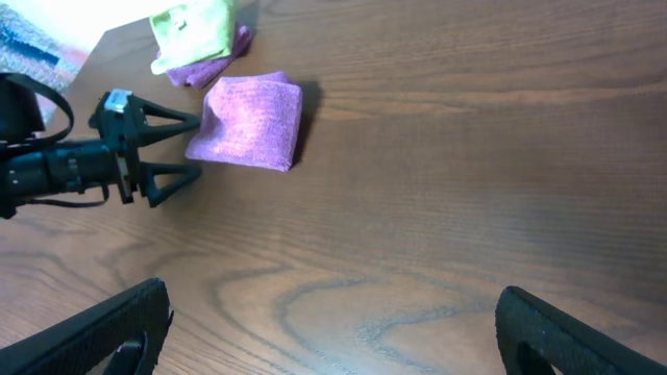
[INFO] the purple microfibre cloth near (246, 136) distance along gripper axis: 30.7 cm
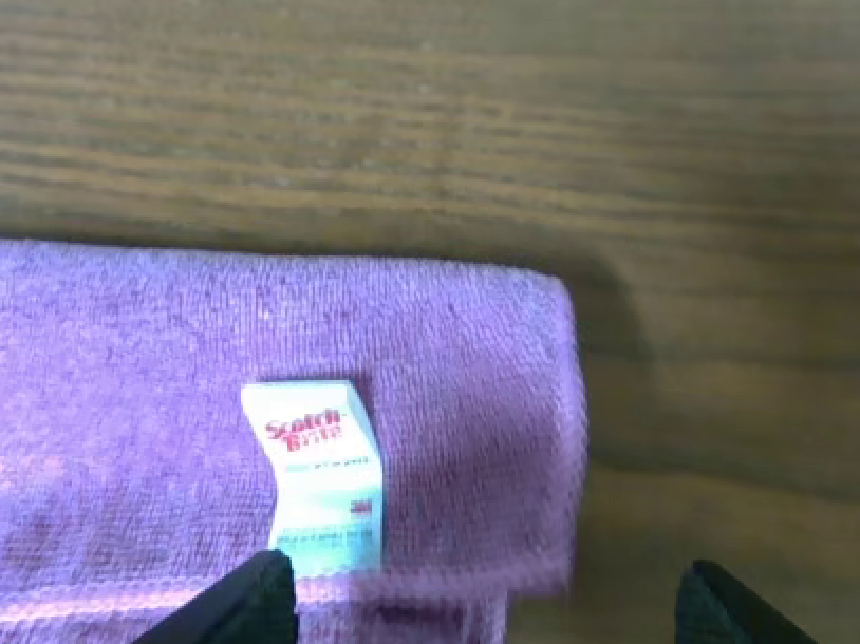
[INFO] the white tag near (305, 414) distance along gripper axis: 3.3 cm
